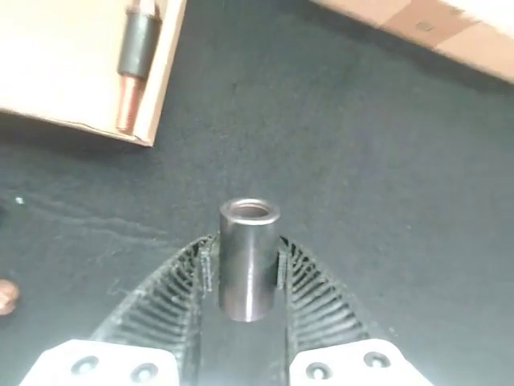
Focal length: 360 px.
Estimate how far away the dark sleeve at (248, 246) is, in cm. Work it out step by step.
Physical span ≈ 4.0 cm
Edge pixels: (246, 322), (250, 199)
Apparent span = √((250 − 246)² + (322 − 199)²) = 123 px
Distance from the camera = focal length × physical span ÷ apparent span = 360 × 4.0 ÷ 123 = 11.7 cm
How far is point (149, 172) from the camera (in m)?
0.24
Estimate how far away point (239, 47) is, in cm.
24.2
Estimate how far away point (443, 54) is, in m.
0.27
